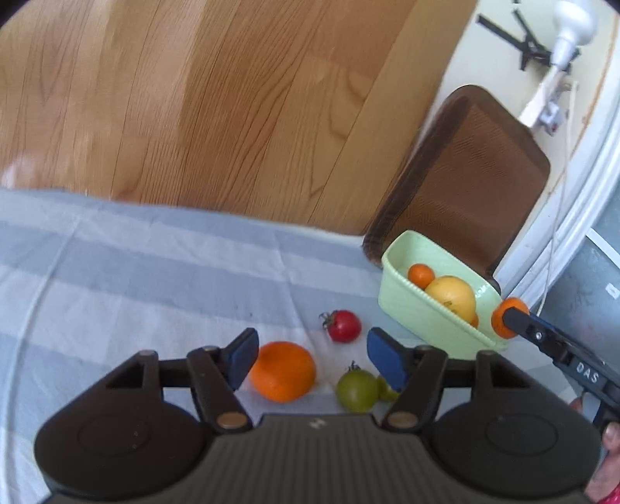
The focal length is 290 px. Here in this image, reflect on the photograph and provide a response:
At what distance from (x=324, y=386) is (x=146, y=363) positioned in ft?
0.450

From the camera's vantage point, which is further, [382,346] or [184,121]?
[184,121]

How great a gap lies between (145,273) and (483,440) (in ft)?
0.786

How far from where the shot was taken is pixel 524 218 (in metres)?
0.507

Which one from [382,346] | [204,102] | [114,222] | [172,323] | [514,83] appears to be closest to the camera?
[382,346]

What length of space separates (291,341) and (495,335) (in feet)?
0.770

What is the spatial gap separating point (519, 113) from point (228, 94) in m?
0.447

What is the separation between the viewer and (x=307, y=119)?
0.303m

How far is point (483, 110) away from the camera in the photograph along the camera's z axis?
30.7cm

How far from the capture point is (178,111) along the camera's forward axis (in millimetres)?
254

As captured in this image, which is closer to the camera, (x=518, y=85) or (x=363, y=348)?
(x=363, y=348)

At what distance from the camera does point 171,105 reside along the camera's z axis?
0.814 ft

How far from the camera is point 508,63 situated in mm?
287

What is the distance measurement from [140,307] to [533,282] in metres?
0.726

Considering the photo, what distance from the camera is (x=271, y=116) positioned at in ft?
0.956

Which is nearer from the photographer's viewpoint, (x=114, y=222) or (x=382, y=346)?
(x=382, y=346)

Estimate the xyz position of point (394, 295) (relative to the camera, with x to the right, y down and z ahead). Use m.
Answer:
(0.077, 0.030, 0.281)

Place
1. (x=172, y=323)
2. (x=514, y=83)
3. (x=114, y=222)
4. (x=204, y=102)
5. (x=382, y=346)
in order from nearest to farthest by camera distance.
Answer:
(x=382, y=346)
(x=172, y=323)
(x=114, y=222)
(x=204, y=102)
(x=514, y=83)

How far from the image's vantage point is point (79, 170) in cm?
24.3

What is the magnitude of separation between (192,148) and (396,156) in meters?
0.258

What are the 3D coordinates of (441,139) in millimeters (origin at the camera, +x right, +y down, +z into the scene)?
(167, -169, 334)

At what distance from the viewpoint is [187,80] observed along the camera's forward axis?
0.236 m

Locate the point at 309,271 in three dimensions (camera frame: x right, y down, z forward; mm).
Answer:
(-9, 6, 313)
